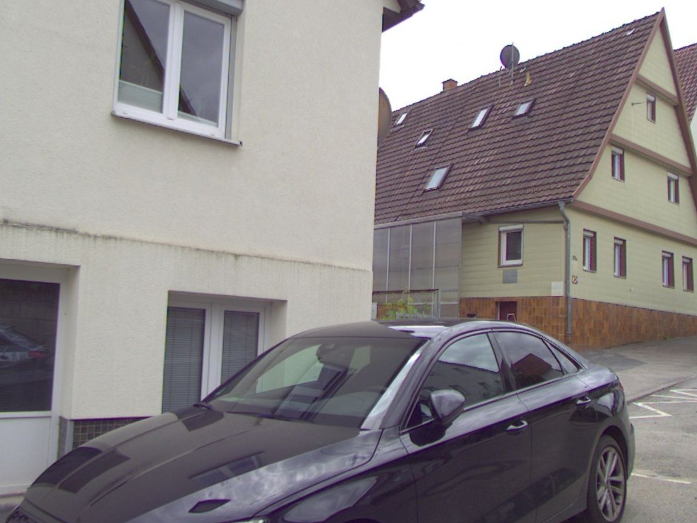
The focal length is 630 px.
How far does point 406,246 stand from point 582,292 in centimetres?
537

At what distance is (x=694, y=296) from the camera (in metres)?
23.4

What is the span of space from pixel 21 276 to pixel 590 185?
56.3 ft

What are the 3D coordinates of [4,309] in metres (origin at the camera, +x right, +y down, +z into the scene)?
(-2.75, 0.36, 4.78)

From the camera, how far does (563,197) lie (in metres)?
18.8

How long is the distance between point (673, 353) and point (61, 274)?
16.1 meters

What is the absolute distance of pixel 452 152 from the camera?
24139 mm

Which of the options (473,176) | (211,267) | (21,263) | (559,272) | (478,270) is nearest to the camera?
(21,263)

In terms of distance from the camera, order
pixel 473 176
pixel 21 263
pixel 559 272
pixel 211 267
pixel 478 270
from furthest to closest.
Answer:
pixel 473 176, pixel 478 270, pixel 559 272, pixel 211 267, pixel 21 263

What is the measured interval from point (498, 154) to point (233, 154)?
56.8ft

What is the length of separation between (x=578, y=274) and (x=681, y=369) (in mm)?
4964

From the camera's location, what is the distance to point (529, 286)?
18.8 m

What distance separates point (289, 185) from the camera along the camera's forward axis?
6.30 metres

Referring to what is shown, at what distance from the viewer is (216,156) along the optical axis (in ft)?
19.0

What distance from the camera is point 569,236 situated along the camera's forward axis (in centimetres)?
1828

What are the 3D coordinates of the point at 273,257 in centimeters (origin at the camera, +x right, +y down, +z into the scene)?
(-73, -4, 605)

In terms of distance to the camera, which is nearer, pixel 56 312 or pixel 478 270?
pixel 56 312

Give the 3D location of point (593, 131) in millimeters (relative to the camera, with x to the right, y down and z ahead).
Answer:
(7156, -3684, 19668)

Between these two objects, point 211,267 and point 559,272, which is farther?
point 559,272

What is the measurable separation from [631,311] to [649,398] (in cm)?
1093

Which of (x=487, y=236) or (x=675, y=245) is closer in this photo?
(x=487, y=236)

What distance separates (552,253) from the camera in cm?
1847

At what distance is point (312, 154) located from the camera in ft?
21.3
